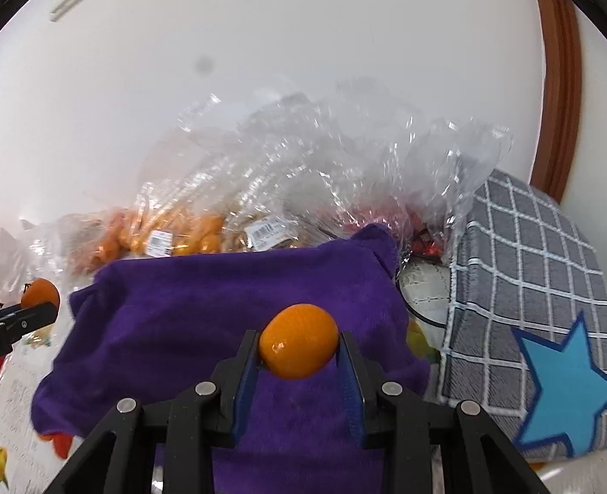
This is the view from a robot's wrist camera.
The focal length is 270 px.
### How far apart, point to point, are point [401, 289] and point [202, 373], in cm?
21.2 centimetres

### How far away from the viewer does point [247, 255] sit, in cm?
27.6 centimetres

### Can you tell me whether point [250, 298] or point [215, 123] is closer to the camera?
point [250, 298]

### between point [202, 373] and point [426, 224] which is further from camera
point [426, 224]

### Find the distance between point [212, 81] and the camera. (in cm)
30.7 centimetres

